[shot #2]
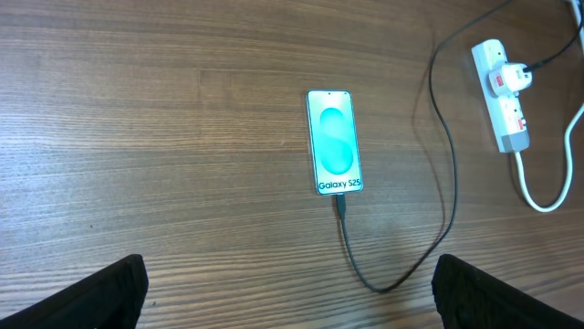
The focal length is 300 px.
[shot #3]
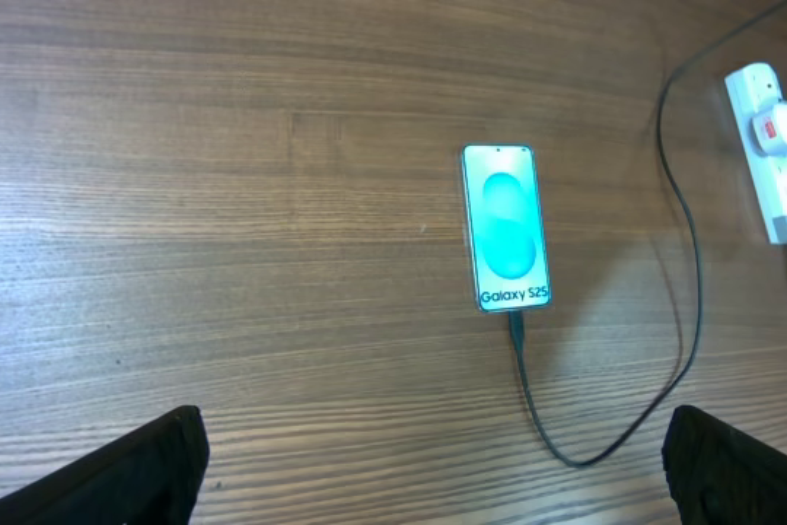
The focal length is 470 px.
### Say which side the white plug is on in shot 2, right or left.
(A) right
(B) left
(A) right

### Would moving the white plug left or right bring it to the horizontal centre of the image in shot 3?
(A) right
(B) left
(B) left

